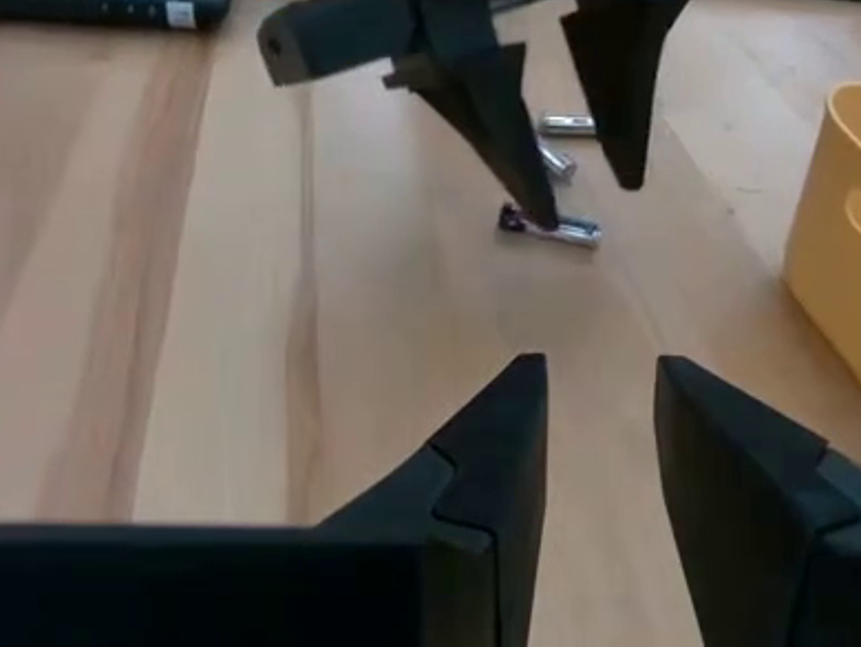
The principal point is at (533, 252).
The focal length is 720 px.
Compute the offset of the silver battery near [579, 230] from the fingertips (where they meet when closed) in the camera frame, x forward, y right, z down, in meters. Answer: (0.194, 0.008, -0.028)
